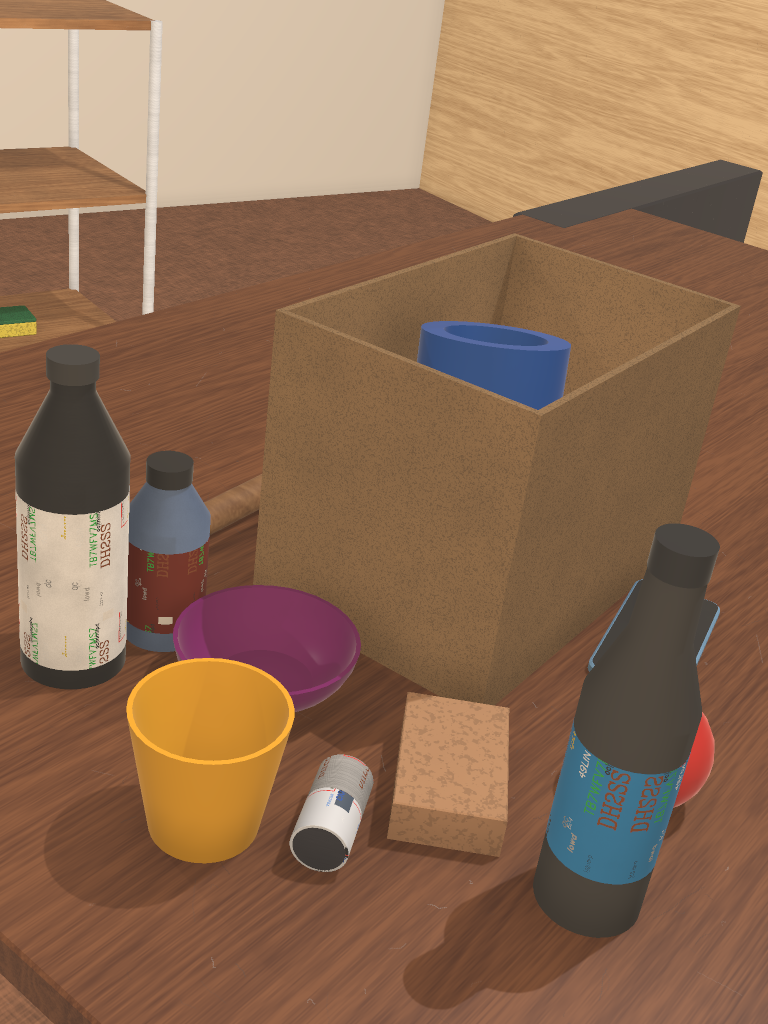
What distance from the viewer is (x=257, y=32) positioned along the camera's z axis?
14.652ft

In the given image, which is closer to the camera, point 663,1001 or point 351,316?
point 663,1001

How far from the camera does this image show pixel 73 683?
0.778 meters

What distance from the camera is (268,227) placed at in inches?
177.50

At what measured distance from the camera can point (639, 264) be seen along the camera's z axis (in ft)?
5.709

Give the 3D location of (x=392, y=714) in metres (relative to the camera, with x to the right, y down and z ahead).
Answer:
(0.006, 0.132, 0.797)

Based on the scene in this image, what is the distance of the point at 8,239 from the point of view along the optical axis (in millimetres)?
4046

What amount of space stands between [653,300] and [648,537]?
0.184 meters

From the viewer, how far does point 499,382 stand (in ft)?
2.753

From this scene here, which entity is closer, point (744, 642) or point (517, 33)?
point (744, 642)

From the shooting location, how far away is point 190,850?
2.164 feet

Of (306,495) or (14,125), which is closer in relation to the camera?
(306,495)

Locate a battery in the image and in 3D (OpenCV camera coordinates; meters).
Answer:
(332, 813), at (-0.028, 0.164, 0.665)

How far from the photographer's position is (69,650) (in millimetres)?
764

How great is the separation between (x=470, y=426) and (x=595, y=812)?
0.238 metres

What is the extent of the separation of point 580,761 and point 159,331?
0.835 metres

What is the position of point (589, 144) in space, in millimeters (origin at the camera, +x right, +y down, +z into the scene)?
(744, -1331, 4442)

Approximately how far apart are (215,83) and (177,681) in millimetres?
4151
